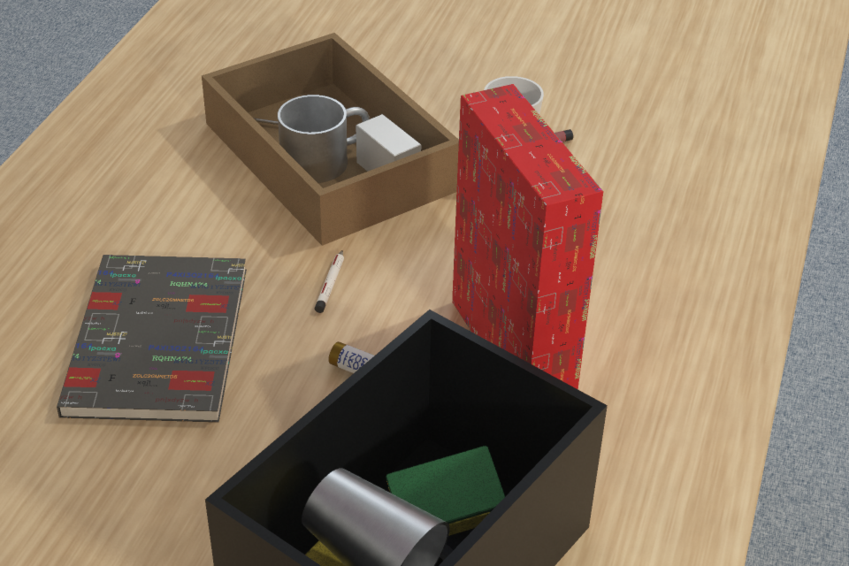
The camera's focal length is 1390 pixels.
The box near (523, 233) closer than 6 feet to the lens? (Y/N)
Answer:
Y.
The mug near (317, 147) closer than 3 feet to the lens? (Y/N)
Answer:
N.
The battery near (348, 357) closer than 2 feet to the lens? (Y/N)
Answer:
N.
Pixel (394, 369) closer than 10 feet to the lens? (Y/N)
Answer:
Y.
The cup near (371, 524) closer than 8 feet to the lens? (Y/N)
Answer:
Y.
